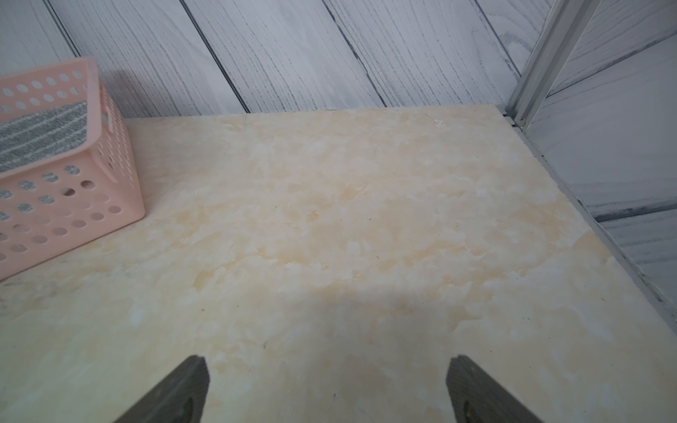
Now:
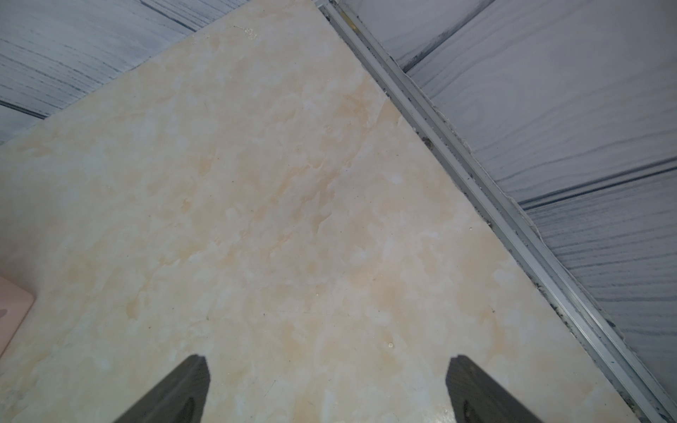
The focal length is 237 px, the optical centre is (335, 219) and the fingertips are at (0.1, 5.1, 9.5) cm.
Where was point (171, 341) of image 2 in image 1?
[211, 343]
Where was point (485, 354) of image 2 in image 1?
out of view
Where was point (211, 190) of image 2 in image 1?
[344, 216]
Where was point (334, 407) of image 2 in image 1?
out of view
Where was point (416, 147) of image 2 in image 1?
[638, 304]
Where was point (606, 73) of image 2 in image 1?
out of view
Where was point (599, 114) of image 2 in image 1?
out of view
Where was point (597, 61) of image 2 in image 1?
out of view
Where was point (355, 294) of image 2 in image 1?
out of view
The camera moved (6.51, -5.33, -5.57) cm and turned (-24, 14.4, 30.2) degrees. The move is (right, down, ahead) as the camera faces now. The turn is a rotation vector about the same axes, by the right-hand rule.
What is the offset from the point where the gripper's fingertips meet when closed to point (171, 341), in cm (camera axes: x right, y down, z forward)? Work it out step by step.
In image 1: (211, 343)
Lens distortion: small, but non-square pixels can throw off triangulation
Estimated depth ≈ 23.4 cm
Right of the camera ≈ -16.2 cm
Down from the camera ≈ 11.2 cm
From the fingertips = (right, down, depth) − fingertips = (-16.2, 11.2, 23.4) − (0.1, 5.1, 9.5) = (-16.3, 6.1, 13.9) cm
Would closing now pinch that exact spot? no
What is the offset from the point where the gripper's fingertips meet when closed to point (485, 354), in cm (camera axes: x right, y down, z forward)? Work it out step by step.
In image 1: out of view, so can't triangulate
Estimated depth ≈ 21.2 cm
Right of the camera ≈ 13.5 cm
Down from the camera ≈ 11.2 cm
From the fingertips = (right, down, depth) − fingertips = (13.5, 11.2, 21.2) − (0.1, 5.1, 9.5) = (13.4, 6.1, 11.7) cm
Would closing now pinch that exact spot? no
